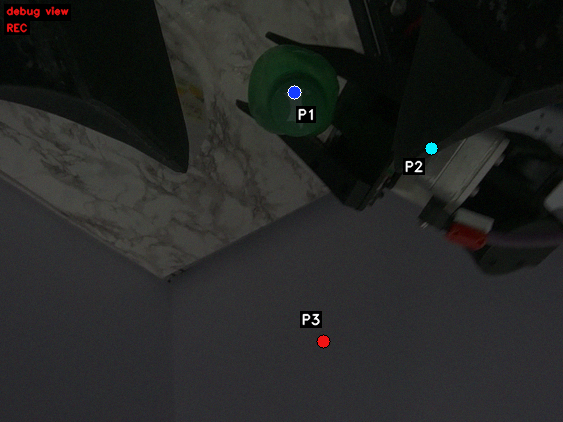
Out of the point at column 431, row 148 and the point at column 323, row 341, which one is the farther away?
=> The point at column 323, row 341.
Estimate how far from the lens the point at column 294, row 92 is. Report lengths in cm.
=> Approx. 16.6 centimeters.
